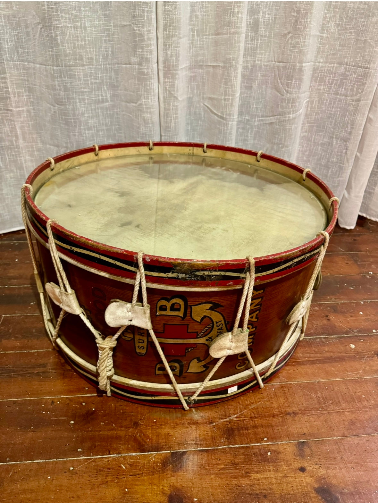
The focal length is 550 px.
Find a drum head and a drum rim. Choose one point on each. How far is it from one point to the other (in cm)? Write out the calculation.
Drum head: at (183, 205), depth ≈ 144.7 cm
Drum rim: at (171, 259), depth ≈ 115.3 cm
Offset in the image plane ≈ 13.9 cm
Depth offset = 144.7 - 115.3 = 29.4 cm
Distance = √(offset in the image plane² + depth offset²) = √(13.9² + 29.4²) = 32.5 cm
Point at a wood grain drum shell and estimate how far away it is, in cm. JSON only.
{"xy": [176, 293], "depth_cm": 121.2}
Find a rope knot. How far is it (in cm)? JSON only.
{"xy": [105, 364], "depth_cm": 133.9}
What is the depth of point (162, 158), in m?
1.704
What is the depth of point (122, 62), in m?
1.833
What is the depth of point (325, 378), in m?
1.520
